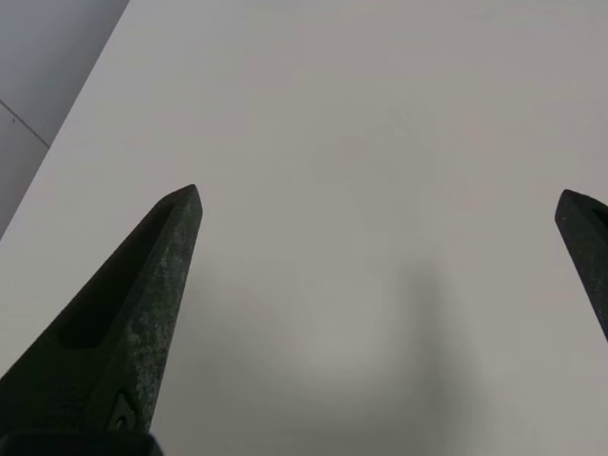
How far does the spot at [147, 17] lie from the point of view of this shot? about 14.7 in
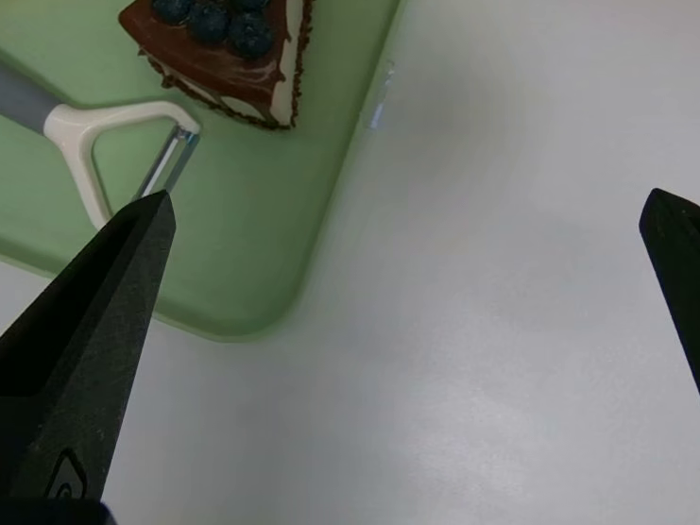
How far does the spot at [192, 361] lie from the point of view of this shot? about 11.1 in
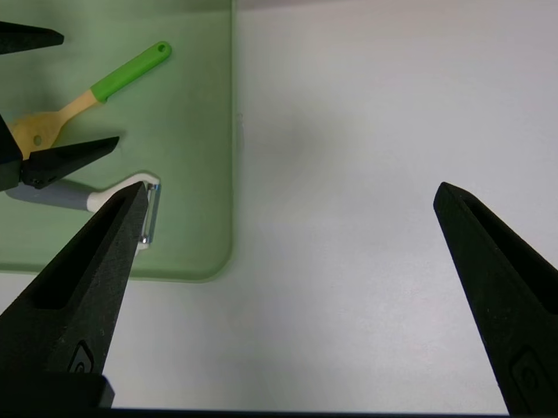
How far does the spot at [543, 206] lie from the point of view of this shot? about 11.2 in
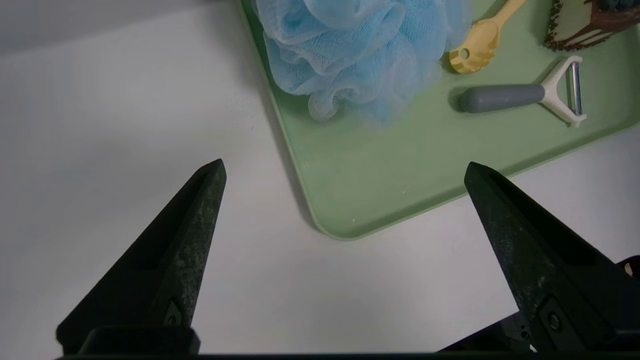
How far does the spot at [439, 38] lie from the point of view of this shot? about 8.4 in
